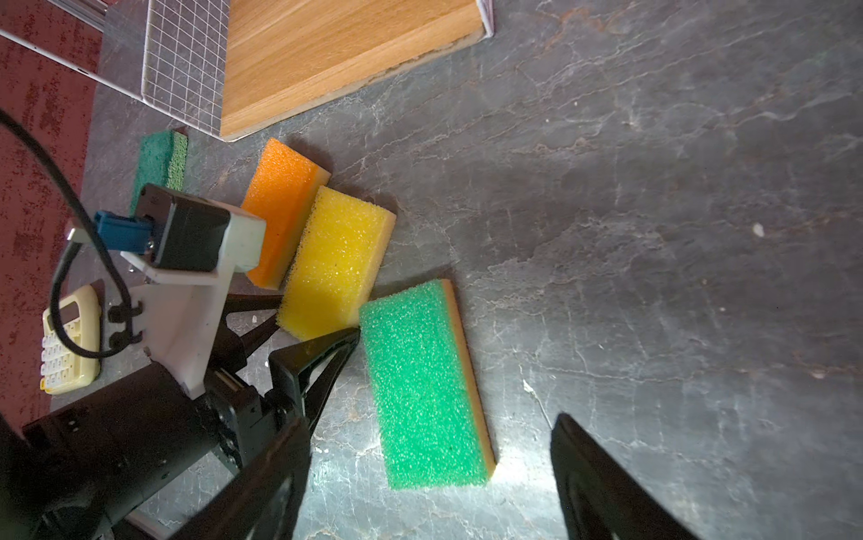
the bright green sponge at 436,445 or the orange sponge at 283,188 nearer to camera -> the bright green sponge
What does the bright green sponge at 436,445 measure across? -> around 7.0cm
